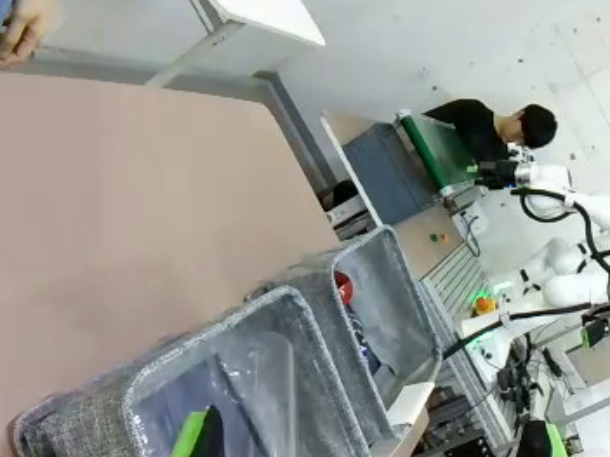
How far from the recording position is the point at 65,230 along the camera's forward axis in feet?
1.73

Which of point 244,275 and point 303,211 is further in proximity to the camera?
point 303,211

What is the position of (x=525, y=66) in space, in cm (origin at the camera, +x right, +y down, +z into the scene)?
(94.0, -71.1, 255.0)

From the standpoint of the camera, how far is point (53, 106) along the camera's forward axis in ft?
1.94

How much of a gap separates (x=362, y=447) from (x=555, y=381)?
1.84 meters

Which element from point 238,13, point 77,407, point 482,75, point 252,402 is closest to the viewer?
point 77,407

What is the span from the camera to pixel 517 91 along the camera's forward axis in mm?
2581

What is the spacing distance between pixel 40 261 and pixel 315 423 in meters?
0.30

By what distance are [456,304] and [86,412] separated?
1.64m

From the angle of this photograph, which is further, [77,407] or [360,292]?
[360,292]

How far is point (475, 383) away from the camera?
1756 mm

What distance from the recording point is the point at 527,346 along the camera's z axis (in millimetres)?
2087

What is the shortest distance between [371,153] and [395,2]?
1.32 meters

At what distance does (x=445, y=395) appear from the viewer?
196.1 centimetres

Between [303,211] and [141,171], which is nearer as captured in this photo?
[141,171]

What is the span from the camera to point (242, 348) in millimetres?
604

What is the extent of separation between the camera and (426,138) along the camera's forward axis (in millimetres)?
1848

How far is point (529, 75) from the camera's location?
254.9cm

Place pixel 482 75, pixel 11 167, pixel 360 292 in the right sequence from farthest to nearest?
pixel 482 75 → pixel 360 292 → pixel 11 167

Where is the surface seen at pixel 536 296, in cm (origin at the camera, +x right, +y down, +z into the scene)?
(82.3, 23.3, 213.3)

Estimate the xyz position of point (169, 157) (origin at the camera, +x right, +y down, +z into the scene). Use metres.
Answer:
(-0.159, -0.085, 0.730)

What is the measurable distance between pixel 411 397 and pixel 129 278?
40.9cm

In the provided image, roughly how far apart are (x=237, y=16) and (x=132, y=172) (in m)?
0.65
